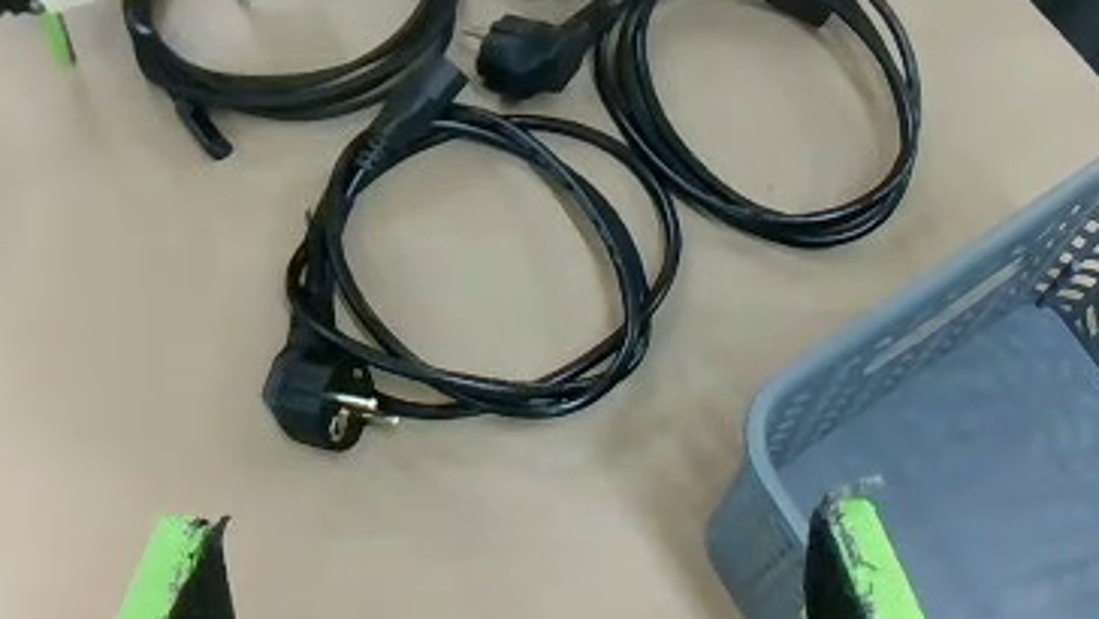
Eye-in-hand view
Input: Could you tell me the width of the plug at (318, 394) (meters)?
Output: about 0.043 m
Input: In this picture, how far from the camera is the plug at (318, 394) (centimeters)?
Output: about 40.2 cm
